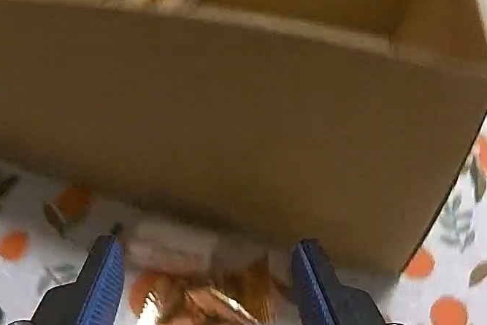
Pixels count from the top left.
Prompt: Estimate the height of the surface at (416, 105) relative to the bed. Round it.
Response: 11 centimetres.

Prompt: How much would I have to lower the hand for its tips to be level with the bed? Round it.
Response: 7 centimetres.

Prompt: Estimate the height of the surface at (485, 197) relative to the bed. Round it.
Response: 0 centimetres.

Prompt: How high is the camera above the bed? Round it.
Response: 19 centimetres.

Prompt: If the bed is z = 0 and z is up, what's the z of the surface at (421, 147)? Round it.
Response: 9 centimetres.

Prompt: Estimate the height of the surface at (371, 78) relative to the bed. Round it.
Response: 11 centimetres.

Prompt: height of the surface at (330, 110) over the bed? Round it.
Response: 10 centimetres.

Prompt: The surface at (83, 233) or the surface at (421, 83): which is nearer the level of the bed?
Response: The surface at (83, 233).

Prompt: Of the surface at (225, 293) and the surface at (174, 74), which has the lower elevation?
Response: The surface at (225, 293).

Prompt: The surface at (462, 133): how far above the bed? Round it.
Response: 10 centimetres.

